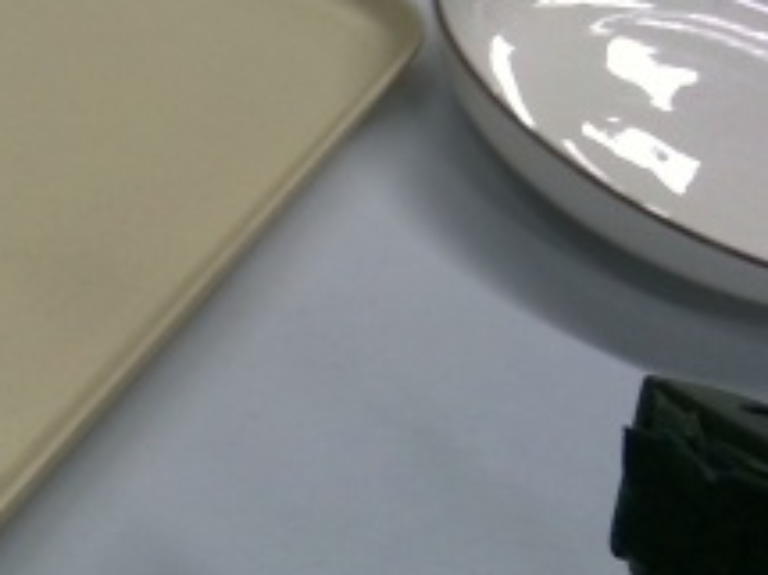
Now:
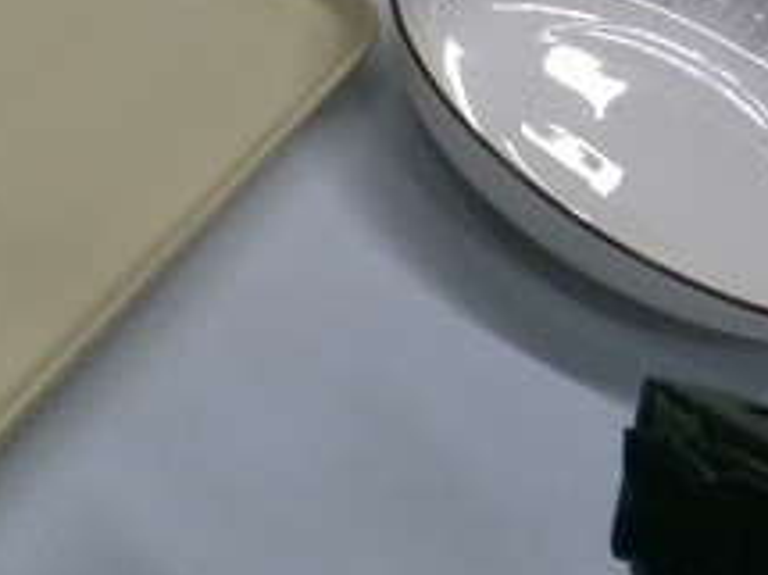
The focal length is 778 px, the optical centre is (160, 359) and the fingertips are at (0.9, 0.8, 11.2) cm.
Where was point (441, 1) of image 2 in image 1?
[485, 1]
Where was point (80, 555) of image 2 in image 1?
[142, 559]
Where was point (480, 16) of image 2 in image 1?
[528, 12]
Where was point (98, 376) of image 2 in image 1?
[157, 384]
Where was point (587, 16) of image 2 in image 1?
[642, 5]
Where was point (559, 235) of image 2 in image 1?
[626, 227]
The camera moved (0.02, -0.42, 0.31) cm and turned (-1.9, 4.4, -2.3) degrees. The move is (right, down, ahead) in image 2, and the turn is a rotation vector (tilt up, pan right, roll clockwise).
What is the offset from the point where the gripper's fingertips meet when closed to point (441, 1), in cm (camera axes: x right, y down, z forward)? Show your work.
In image 1: (485, 1)
Lens distortion: small
Without the rotation = (485, 1) rotated by (1.9, -4.4, 2.3) degrees = (436, -8)
Shift in y = -8 - 1 = -9 px, too small to triangulate
Depth: about 24.7 cm
Right of the camera: about 9.0 cm
Down from the camera: about -11.5 cm
Offset = (right, down, depth) - fingertips = (9.0, -11.5, 24.7) - (0.9, 0.8, 11.2) = (8.1, -12.3, 13.5) cm
Would closing now pinch that exact spot? no
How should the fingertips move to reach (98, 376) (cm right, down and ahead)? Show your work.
In image 1: (157, 384)
Lens distortion: small
Without the rotation = (157, 384) rotated by (1.9, -4.4, 2.3) degrees = (97, 357)
Shift in y = 357 - 376 = -19 px
Pixels from centre = 357 - 359 = -2 px
Depth = (focal length * move down - pixels from centre * move ahead) / shift = (778 * (-0.42) - (-2) * 0.31) / (-19) = (-326.76 - (-0.62)) / (-19) = -326.14 / (-19) = 17.2 cm
Right of the camera = (x - centre x) * depth / focal length = (98 - 160) * 17.2 / 778 = -1.4 cm
Down from the camera = (y - centre y) * depth / focal length = (376 - 359) * 17.2 / 778 = 0.4 cm
Offset = (right, down, depth) - fingertips = (-1.4, 0.4, 17.2) - (0.9, 0.8, 11.2) = (-2.3, -0.4, 6.0) cm
Would closing now pinch that exact spot? no
